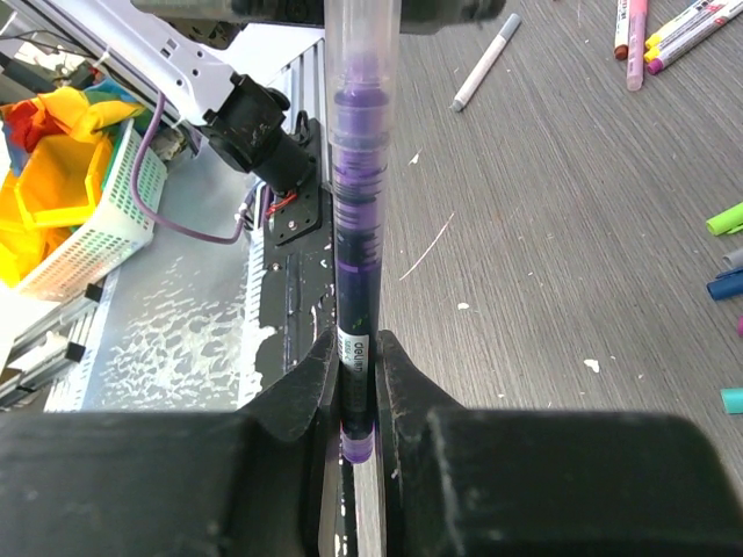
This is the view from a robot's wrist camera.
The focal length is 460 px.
the purple cap at column 654, row 66 left/right of gripper ... Right.
the purple cap at column 654, row 66 offset from the gripper tips along pointing direction ... 27.4cm.
